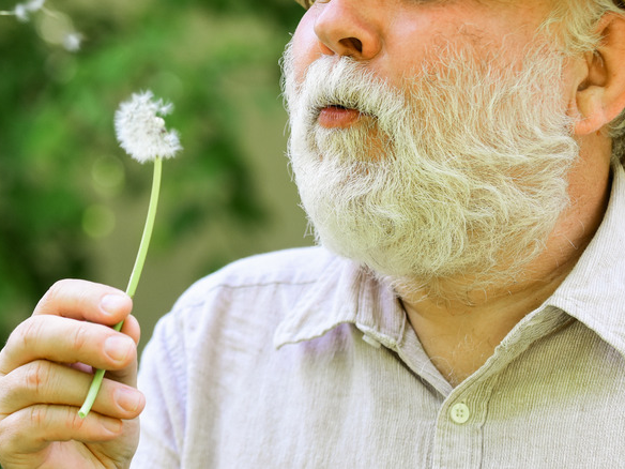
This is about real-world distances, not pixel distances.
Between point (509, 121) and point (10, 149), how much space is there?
147 centimetres

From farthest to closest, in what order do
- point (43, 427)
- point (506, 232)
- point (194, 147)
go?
point (194, 147) → point (506, 232) → point (43, 427)

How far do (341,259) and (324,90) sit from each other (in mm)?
360

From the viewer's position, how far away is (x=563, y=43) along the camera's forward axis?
132cm

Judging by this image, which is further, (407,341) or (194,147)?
(194,147)

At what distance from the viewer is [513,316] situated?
4.43 feet

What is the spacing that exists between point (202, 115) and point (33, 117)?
45 centimetres

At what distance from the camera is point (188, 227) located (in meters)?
2.30

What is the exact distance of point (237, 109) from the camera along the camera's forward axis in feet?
7.57

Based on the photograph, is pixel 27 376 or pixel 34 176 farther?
pixel 34 176

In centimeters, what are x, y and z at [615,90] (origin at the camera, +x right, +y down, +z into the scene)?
(47, -22, 136)

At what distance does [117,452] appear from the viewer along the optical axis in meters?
1.22

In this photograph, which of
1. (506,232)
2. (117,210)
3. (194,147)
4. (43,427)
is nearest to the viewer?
(43,427)

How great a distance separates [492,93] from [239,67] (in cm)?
111

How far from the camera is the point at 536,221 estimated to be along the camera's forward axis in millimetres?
1322

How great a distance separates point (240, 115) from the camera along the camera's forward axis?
91.4 inches

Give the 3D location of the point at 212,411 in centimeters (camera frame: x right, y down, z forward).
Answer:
(-17, 29, 144)

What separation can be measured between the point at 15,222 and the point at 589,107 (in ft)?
5.34

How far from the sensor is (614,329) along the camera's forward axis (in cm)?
120

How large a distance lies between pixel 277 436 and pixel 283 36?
1411 millimetres

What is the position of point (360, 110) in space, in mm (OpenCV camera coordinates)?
(69, -180, 1276)

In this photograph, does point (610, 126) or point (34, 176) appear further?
point (34, 176)

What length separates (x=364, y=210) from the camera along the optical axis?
4.20ft
